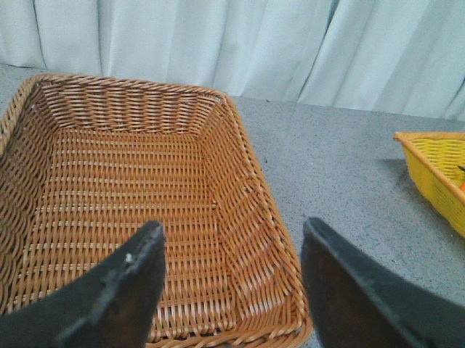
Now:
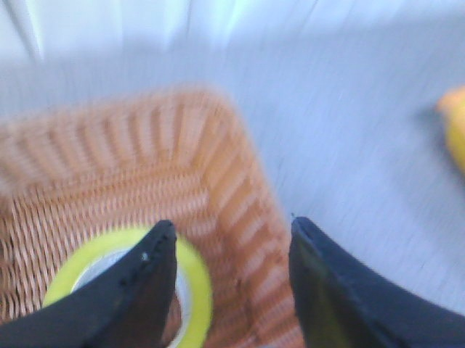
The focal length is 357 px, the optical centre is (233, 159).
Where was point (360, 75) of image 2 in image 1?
[342, 132]
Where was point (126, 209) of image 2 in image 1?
[140, 156]
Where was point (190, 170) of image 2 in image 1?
[194, 146]
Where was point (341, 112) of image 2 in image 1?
[322, 148]
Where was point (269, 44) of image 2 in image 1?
[272, 99]
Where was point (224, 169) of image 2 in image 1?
[220, 137]
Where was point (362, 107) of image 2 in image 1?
[340, 149]
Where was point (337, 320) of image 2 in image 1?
on the gripper
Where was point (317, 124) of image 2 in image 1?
[302, 151]
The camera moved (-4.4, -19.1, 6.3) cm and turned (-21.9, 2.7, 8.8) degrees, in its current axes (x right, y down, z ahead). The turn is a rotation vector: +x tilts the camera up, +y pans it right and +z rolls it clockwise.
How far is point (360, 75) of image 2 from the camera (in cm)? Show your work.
In image 1: (342, 132)
Lens distortion: small
Without the rotation = (342, 132) rotated by (21.9, -2.7, -8.8) degrees = (318, -33)
Shift in y = -33 - 75 = -108 px
Pixels from centre = -33 - 159 = -192 px
Depth = (focal length × move down - pixels from centre × move ahead) / shift = (357 × (-19.1) - (-192) × 6.3) / (-108) = (-6818.7 - (-1209.6)) / (-108) = -5609.1 / (-108) = 51.9 cm
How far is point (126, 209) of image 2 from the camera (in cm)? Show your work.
In image 1: (140, 156)
Lens distortion: small
Without the rotation = (140, 156) rotated by (21.9, -2.7, -8.8) degrees = (104, 29)
Shift in y = 29 - 209 = -180 px
Pixels from centre = 29 - 159 = -130 px
Depth = (focal length × move down - pixels from centre × move ahead) / shift = (357 × (-19.1) - (-130) × 6.3) / (-180) = (-6818.7 - (-819)) / (-180) = -5999.7 / (-180) = 33.3 cm
